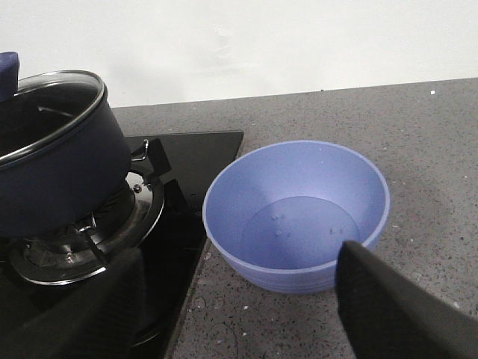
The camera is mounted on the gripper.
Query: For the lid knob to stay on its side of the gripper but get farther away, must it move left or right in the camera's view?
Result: Left.
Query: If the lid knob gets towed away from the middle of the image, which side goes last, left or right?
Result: Right.
